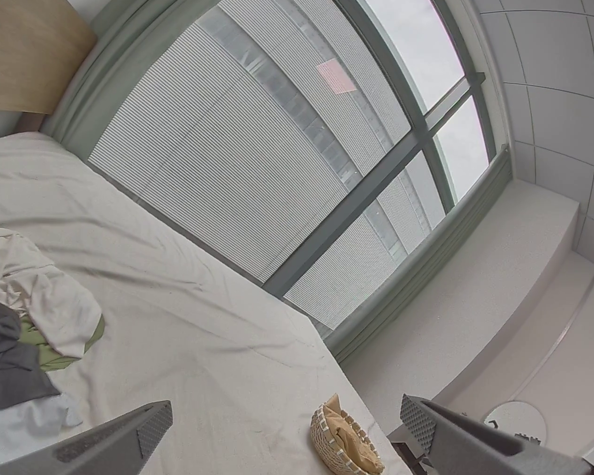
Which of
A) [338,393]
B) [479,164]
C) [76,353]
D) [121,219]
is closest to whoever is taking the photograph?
[76,353]

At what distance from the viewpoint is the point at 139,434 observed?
5.1 cm

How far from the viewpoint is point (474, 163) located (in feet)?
6.94

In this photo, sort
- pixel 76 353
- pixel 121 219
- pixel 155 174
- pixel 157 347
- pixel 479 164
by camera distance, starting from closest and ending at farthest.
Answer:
pixel 76 353 → pixel 157 347 → pixel 121 219 → pixel 155 174 → pixel 479 164

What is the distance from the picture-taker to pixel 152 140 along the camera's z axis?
1063 millimetres

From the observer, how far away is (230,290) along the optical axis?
1041 mm

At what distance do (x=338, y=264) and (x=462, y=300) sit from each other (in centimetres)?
117.9

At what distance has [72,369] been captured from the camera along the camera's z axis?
0.813ft

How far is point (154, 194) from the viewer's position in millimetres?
1141

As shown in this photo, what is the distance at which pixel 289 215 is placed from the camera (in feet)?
5.10

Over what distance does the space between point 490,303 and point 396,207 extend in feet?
3.76

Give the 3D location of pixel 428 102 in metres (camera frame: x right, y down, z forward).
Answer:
(1.017, -1.084, 1.699)

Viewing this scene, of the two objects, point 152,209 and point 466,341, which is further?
point 466,341

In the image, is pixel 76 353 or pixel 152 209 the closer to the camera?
pixel 76 353

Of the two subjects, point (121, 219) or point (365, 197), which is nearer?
point (121, 219)

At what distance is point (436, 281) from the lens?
6.762 feet

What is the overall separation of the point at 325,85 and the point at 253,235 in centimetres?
99.1

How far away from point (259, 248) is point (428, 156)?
1.50 m

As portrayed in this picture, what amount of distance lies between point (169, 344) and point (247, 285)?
825 millimetres

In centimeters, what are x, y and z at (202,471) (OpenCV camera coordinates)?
(-15.4, 38.0, 26.5)

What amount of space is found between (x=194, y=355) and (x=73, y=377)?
29.5 centimetres

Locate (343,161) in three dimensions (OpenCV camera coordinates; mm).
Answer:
(303, -503, 1583)

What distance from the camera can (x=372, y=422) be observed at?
96.2 centimetres
